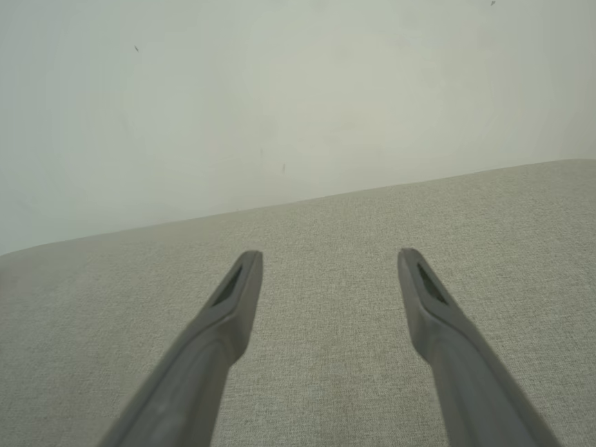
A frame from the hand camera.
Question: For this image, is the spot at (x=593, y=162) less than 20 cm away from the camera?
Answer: No

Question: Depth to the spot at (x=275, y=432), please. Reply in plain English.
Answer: 20.4 cm from the camera.

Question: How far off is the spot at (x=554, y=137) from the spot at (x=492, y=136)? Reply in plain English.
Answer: I get 11.4 cm.

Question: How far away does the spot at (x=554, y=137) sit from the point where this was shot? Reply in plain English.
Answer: About 56.7 cm from the camera.

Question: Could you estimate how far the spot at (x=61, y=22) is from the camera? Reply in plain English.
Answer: The spot at (x=61, y=22) sits about 61.8 cm away.

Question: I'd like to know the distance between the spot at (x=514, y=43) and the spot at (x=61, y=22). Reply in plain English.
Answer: Estimated: 74.2 cm.

